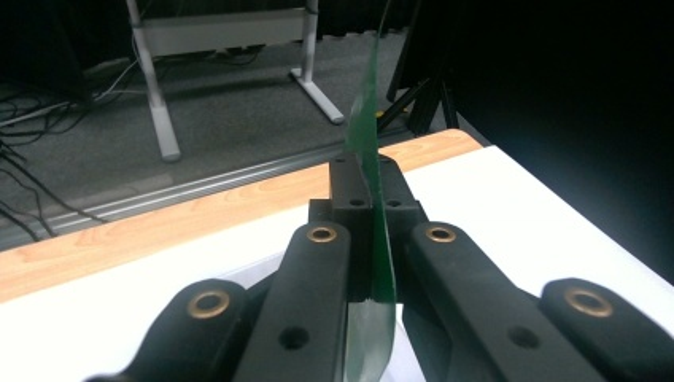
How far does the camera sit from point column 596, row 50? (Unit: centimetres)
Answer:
Depth: 87.1 centimetres.
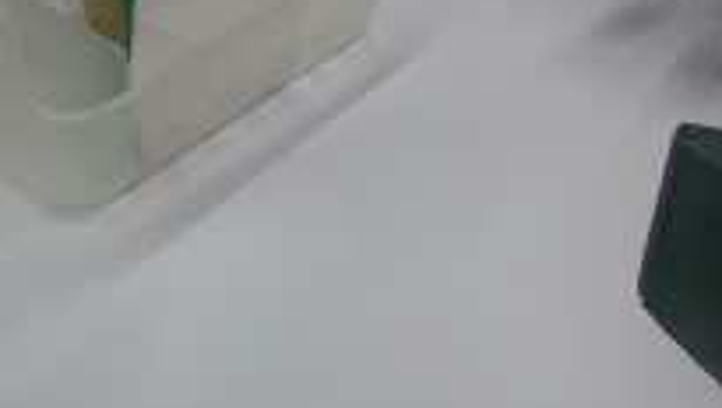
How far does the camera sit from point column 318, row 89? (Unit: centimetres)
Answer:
Depth: 36.3 centimetres.
